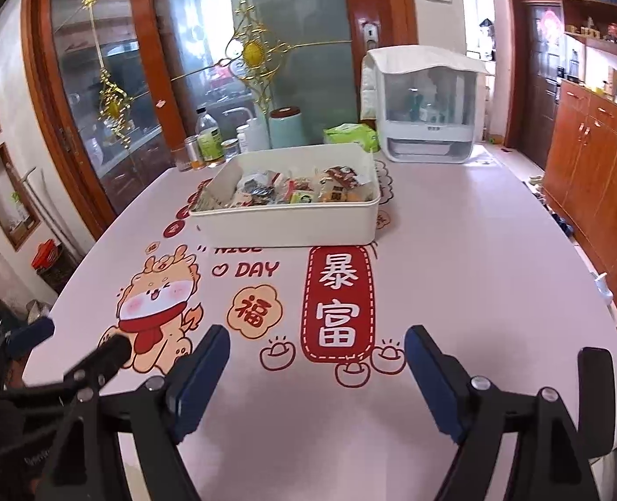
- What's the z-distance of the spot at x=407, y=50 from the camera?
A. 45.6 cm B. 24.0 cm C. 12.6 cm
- A. 45.6 cm
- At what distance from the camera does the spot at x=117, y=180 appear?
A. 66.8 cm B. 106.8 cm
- B. 106.8 cm
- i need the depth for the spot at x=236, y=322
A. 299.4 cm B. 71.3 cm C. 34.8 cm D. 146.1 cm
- C. 34.8 cm
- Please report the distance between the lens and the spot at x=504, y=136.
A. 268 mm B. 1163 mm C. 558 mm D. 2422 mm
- D. 2422 mm
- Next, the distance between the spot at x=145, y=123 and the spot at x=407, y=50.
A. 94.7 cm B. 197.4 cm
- A. 94.7 cm
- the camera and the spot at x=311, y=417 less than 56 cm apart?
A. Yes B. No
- A. Yes
